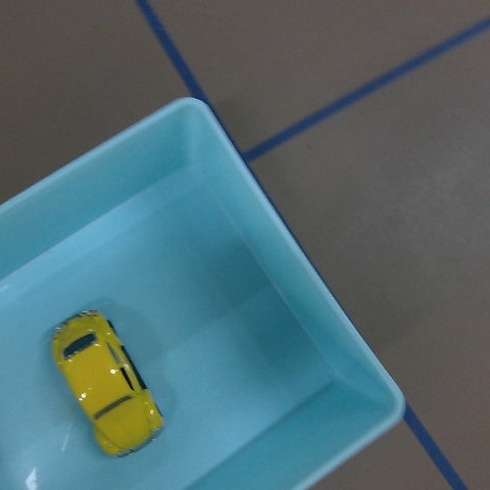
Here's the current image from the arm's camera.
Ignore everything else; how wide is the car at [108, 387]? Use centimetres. Just about 4.6 centimetres.
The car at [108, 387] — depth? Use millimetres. The camera is 344 millimetres from the car at [108, 387].
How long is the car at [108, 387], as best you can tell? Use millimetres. Around 109 millimetres long.
